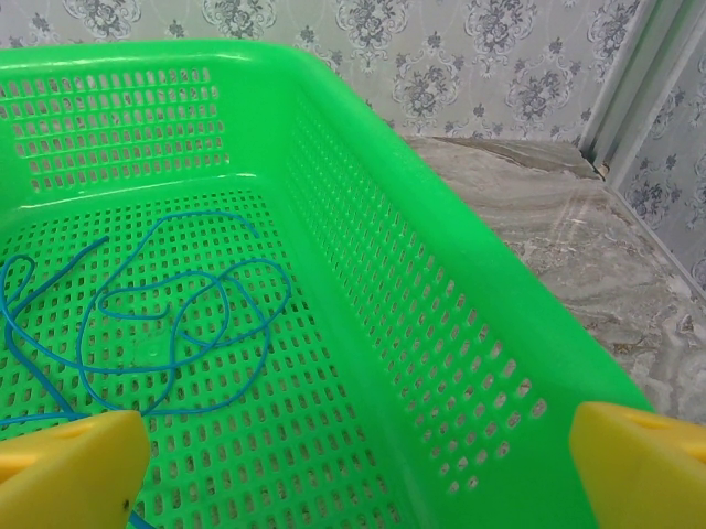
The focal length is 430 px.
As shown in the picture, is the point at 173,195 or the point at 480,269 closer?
the point at 480,269

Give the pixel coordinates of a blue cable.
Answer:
(255,261)

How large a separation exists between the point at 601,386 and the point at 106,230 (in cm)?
28.7

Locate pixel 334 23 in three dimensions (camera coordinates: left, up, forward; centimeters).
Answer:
(1.8, 21.6, 38.2)

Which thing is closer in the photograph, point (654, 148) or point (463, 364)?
point (463, 364)

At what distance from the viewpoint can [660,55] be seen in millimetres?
384

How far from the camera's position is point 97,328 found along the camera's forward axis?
0.739ft

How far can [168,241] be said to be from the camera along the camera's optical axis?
10.87 inches

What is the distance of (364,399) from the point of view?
0.665 ft

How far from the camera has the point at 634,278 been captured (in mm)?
287

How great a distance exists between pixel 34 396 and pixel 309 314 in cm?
13.4

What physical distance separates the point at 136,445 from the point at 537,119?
1.552 ft

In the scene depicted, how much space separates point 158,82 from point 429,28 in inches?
9.93

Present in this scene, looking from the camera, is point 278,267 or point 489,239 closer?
point 489,239

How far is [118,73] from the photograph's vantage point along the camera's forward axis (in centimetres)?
24.1

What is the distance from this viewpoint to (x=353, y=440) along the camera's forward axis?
189 mm

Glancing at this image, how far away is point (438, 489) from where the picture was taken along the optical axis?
0.165 m

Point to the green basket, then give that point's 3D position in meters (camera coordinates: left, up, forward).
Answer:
[441, 243], at (-0.032, 0.008, 0.157)

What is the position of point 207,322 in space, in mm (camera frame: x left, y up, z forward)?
(79, -31, 233)
